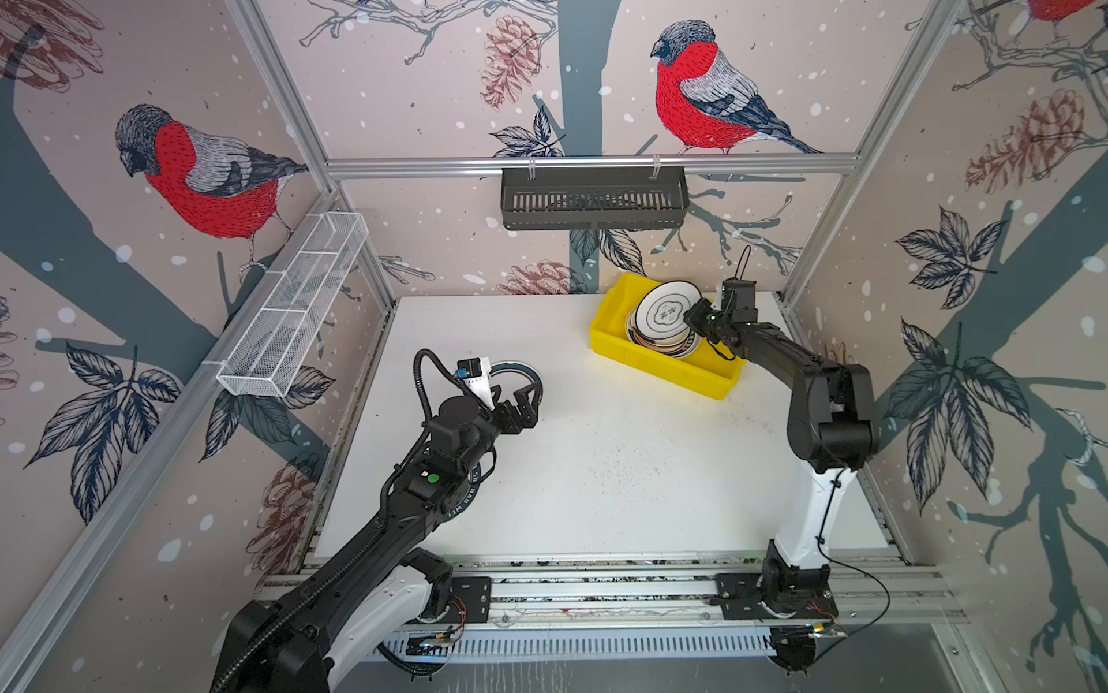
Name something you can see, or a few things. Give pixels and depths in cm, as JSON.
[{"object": "aluminium mounting rail", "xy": [600, 593], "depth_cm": 76.3}]
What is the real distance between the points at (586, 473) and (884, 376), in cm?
66.1
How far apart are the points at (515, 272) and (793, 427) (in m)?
0.86
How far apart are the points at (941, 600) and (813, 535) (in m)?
0.38
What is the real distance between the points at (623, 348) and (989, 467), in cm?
66.9
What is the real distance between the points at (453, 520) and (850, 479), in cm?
68.3
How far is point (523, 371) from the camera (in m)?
1.07
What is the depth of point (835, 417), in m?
0.55
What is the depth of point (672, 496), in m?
0.87
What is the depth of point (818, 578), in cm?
64.9
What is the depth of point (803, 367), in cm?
58.2
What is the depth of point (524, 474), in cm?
91.2
